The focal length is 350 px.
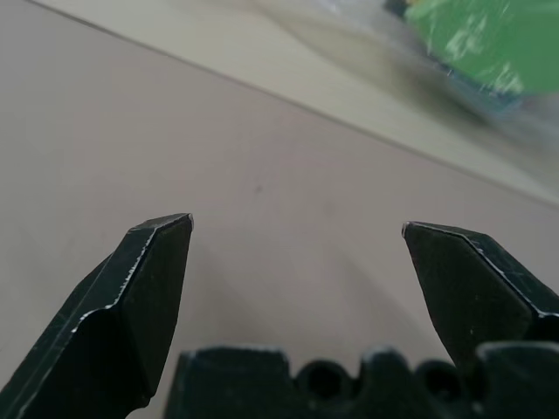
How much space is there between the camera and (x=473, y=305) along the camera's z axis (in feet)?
0.234

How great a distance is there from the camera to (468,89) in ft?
0.816

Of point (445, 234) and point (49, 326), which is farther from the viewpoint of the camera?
point (445, 234)

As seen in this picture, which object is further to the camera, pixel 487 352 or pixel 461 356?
pixel 461 356

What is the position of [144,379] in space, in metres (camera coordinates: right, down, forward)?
(-0.025, 0.033, 0.065)

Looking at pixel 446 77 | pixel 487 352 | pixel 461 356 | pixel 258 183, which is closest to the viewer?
pixel 487 352

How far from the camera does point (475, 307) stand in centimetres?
7.1

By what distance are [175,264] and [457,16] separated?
25.8 cm

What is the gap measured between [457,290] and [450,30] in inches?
8.98

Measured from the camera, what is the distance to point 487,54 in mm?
238

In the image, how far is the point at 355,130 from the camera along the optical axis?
0.246 metres

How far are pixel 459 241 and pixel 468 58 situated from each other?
8.67 inches

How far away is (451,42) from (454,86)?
0.102 ft

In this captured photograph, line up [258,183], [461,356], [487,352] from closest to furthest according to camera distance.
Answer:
1. [487,352]
2. [461,356]
3. [258,183]

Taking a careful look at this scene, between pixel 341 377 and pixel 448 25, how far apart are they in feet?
0.854

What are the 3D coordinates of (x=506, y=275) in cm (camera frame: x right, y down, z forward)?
(4.4, 1.3, 6.4)

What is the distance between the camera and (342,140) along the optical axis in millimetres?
233

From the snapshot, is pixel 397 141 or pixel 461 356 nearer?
pixel 461 356

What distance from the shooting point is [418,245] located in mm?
92

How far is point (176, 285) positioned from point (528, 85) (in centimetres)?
27.8

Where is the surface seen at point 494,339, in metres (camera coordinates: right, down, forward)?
(0.042, 0.025, 0.065)

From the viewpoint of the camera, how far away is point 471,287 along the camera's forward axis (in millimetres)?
72

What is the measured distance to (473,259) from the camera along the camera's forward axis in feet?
0.232
